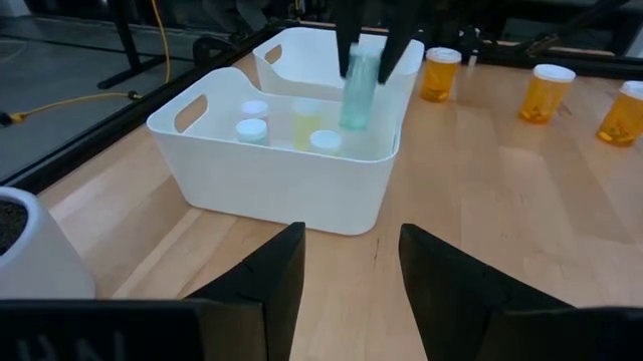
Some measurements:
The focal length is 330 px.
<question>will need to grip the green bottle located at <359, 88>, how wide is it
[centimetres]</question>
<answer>2.3cm.</answer>
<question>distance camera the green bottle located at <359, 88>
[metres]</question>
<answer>0.250m.</answer>
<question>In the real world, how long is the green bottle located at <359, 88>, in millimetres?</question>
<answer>64mm.</answer>
